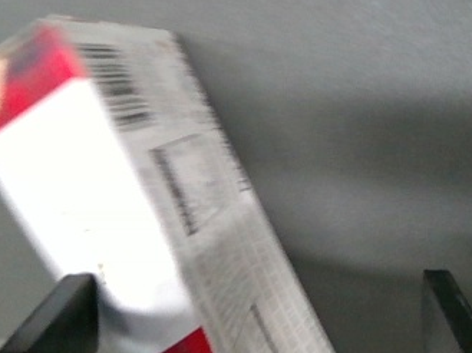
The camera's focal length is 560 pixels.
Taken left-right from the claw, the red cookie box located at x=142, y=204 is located 2.9 centimeters left.
